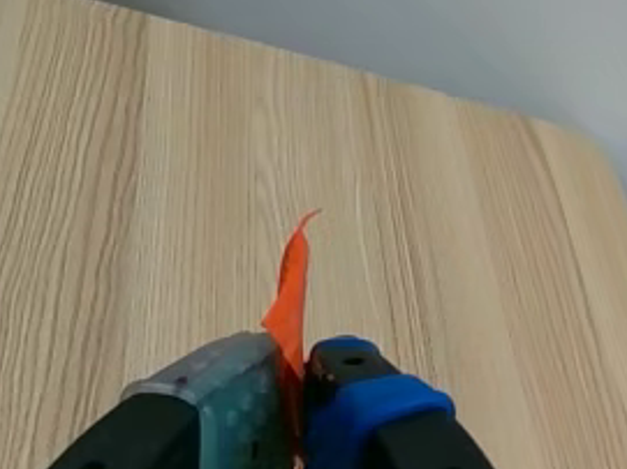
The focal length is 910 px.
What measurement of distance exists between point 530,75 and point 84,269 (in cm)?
44.6

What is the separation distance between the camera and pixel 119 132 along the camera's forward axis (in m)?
0.600

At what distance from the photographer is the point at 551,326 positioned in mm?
609

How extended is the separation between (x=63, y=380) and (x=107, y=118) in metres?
0.203

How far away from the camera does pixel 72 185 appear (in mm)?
557

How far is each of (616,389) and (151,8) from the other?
24.91 inches

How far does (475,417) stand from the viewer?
532mm

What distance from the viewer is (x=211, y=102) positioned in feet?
2.132

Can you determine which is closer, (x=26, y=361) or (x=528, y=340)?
(x=26, y=361)

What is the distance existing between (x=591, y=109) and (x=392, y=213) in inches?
9.92

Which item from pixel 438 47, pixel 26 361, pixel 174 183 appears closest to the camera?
pixel 26 361

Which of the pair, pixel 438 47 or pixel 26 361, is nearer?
pixel 26 361

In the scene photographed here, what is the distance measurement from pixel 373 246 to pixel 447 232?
0.213 feet

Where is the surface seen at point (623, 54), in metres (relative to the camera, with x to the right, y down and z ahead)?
(0.252, -0.146, 0.742)

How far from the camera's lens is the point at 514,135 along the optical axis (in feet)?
2.456

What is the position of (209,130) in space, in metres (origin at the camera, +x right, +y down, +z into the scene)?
(-0.069, -0.068, 0.630)

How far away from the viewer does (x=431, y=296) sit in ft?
1.938

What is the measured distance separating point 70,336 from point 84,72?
0.708 ft

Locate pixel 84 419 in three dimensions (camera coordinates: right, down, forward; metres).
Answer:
(-0.114, 0.092, 0.452)

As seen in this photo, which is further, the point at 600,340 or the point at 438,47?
the point at 438,47

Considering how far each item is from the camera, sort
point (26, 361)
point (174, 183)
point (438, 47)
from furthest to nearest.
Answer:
point (438, 47), point (174, 183), point (26, 361)

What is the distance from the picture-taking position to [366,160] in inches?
26.11

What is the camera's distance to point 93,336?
48.7 cm
